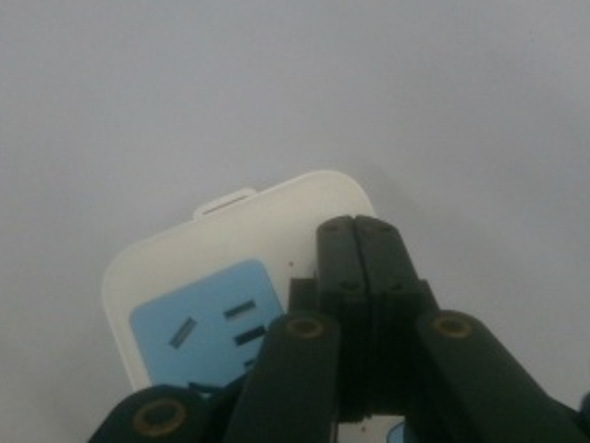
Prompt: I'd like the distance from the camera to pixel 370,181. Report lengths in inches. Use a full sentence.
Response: From the lens, pixel 370,181 is about 5.9 inches away.

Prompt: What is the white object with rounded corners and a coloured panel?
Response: It looks like a power strip or multi-outlet socket.

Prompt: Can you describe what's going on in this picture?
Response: A dark robotic gripper with its fingers closed is positioned over a white, rounded power strip with a blue socket panel. The power strip lies on a plain, pale grey surface with nothing else around it.

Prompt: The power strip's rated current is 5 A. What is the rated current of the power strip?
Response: The power strip is rated at 5 A.

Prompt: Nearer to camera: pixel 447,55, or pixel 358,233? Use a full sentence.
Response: Depth-wise, of pixel 447,55 and pixel 358,233, the nearer is pixel 358,233.

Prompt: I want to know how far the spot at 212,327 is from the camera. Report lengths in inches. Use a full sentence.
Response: The depth of the spot at 212,327 is 4.3 inches.

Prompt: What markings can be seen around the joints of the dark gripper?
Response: Brownish, brass-like rings

